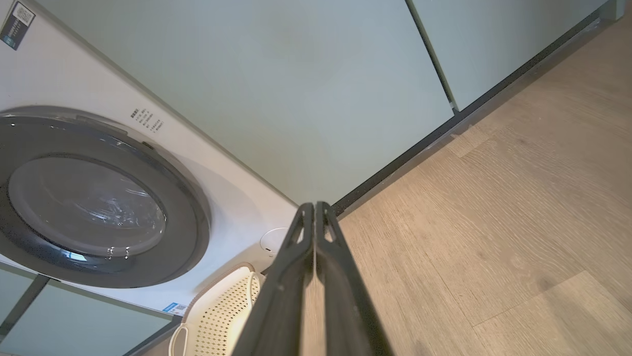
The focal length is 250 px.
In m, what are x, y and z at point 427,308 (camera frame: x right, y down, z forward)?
(0.201, 0.236, 0.446)

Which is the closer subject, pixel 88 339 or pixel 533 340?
pixel 533 340

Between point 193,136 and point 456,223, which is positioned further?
point 456,223

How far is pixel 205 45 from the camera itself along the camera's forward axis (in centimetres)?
37.9

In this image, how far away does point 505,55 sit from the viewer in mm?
494

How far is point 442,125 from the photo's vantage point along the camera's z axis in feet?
1.88

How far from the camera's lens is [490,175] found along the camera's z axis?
0.52 metres

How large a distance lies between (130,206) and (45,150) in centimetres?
18.0

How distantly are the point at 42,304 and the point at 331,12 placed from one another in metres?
1.04

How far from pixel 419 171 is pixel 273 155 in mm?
372

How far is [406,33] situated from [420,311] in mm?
497

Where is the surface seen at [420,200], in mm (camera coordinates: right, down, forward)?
(246, 52, 588)

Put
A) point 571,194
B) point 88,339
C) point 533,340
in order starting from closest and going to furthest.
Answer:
point 533,340 < point 571,194 < point 88,339

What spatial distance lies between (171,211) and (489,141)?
2.355 feet

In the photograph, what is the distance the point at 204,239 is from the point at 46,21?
1.481 ft

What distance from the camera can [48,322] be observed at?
709 mm

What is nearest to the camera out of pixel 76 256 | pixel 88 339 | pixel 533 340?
pixel 533 340

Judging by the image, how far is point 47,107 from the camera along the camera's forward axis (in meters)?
0.37

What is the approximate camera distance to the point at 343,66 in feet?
1.45

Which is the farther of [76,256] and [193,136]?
[76,256]

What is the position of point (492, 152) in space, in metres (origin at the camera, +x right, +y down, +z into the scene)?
(0.389, -0.057, 0.545)

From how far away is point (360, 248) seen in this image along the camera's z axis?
2.014 feet

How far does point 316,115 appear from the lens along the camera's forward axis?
0.49 metres
